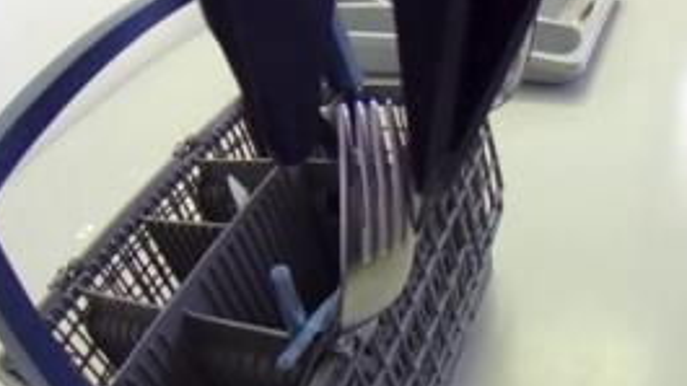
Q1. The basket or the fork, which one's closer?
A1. The fork

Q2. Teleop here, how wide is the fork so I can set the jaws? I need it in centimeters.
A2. About 1.9 cm

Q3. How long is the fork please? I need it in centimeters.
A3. About 5.7 cm

